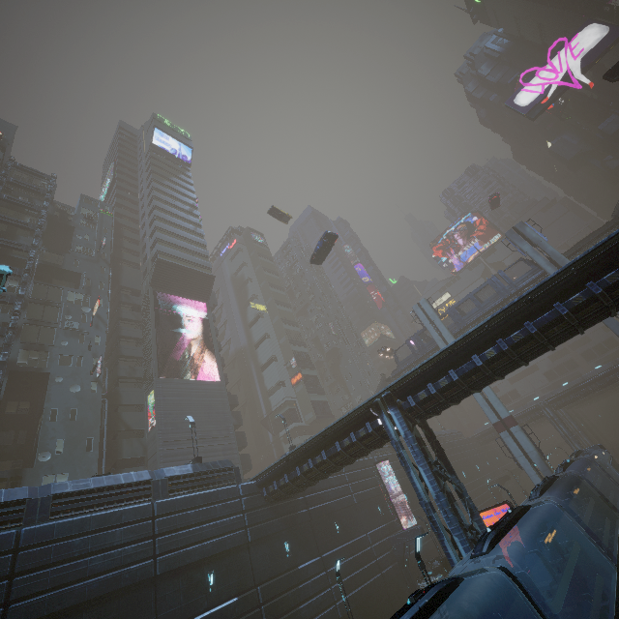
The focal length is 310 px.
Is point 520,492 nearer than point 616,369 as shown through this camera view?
No

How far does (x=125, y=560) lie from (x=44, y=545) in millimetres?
3786

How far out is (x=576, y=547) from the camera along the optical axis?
1161 cm

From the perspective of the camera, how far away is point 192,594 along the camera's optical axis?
1728 cm

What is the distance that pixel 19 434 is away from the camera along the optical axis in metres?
29.9

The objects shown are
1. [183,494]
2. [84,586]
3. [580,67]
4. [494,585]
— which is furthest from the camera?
[580,67]

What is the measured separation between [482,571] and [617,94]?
82.0m

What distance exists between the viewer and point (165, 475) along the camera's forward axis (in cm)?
2055

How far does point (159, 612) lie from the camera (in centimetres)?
1594

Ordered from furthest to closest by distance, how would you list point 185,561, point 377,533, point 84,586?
1. point 377,533
2. point 185,561
3. point 84,586

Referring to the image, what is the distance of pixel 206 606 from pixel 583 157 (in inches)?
3943

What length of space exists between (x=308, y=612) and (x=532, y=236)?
40.5m

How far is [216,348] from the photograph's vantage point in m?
45.2

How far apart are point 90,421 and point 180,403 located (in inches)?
338

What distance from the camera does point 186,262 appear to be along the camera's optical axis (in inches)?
1921

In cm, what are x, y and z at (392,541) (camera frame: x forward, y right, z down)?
(2841, 759, 2126)

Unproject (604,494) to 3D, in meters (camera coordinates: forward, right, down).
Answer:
(23.17, 22.12, 13.87)

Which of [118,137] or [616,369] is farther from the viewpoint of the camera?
[118,137]

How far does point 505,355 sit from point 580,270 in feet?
15.1

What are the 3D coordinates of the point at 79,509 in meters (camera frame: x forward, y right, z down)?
(16.81, -12.48, 10.85)

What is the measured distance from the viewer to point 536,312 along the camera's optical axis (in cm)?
1373

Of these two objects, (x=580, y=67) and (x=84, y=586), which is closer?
(x=84, y=586)

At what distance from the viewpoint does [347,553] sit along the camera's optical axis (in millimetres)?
25000
